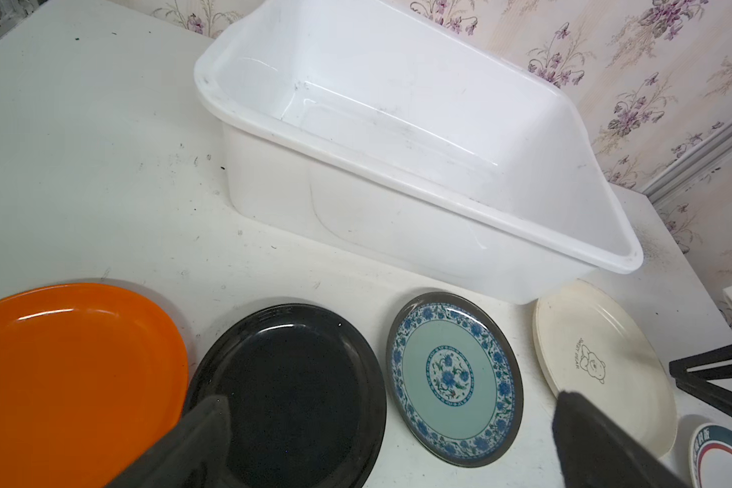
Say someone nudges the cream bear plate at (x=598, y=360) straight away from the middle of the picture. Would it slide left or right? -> right
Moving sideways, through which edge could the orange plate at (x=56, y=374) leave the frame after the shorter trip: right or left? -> left
